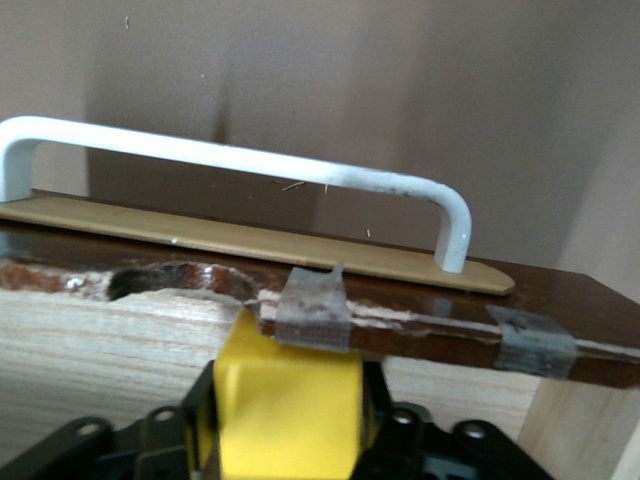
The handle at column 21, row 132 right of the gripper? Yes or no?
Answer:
No
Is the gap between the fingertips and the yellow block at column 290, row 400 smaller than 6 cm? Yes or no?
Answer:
Yes
